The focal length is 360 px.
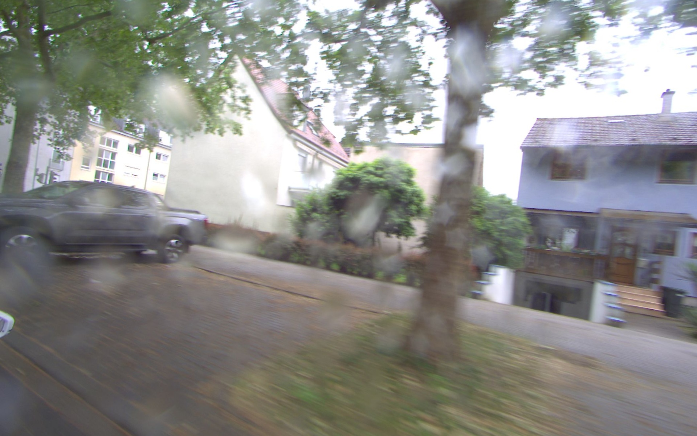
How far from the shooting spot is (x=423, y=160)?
18.4m

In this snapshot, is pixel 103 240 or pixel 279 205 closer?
pixel 103 240

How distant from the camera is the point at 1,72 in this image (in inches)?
785

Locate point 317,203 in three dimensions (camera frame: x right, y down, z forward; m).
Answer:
(-1.62, -1.16, 17.85)

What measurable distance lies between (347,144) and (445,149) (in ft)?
17.8

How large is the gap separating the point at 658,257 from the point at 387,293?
11.2 m

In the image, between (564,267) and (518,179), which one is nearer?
(564,267)

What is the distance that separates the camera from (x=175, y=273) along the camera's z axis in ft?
27.6

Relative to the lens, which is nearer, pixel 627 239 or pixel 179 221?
pixel 179 221

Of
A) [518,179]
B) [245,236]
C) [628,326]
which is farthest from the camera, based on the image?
[518,179]

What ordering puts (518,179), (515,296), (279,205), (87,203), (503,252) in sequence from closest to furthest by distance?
1. (87,203)
2. (503,252)
3. (518,179)
4. (515,296)
5. (279,205)

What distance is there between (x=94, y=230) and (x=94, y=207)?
481mm

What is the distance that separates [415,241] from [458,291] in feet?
47.7

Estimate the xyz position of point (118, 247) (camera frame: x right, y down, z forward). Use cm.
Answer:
(-537, 44, 832)

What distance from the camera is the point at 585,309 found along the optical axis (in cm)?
1623

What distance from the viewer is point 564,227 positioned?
52.5 feet

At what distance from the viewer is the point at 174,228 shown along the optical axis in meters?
9.81

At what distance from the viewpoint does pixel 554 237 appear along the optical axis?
16.3 metres

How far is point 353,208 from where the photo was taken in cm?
1454

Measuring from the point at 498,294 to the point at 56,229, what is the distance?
12.3 metres

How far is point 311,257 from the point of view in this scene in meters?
13.0

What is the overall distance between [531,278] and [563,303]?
5.64 ft

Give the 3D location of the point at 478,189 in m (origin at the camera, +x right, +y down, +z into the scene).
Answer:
(1.41, -0.40, 3.93)
